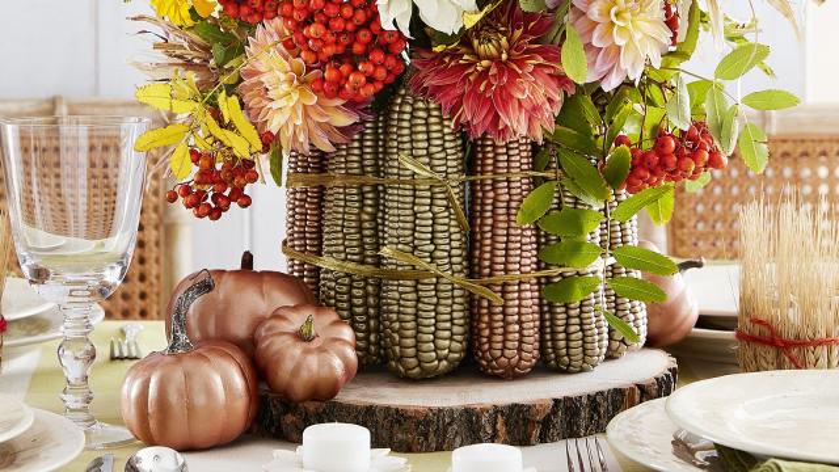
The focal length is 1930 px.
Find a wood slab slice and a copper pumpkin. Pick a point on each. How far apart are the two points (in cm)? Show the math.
Wood slab slice: at (477, 404), depth ≈ 122.1 cm
Copper pumpkin: at (190, 388), depth ≈ 118.4 cm
Gap across the image ≈ 17.7 cm
Depth gap = 122.1 − 118.4 = 3.7 cm
Straight-line distance = √(gap across the image² + depth gap²) = √(17.7² + 3.7²) = 18.1 cm
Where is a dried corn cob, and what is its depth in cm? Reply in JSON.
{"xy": [424, 236], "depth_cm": 126.6}
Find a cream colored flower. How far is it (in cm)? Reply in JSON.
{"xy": [290, 96], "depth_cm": 123.5}
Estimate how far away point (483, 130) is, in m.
1.23
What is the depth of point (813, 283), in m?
1.29
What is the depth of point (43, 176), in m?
1.22
